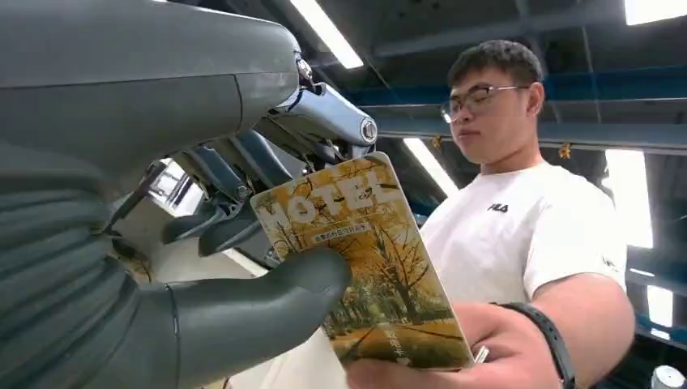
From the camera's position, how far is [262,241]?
542 mm

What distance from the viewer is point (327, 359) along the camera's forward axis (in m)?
0.443
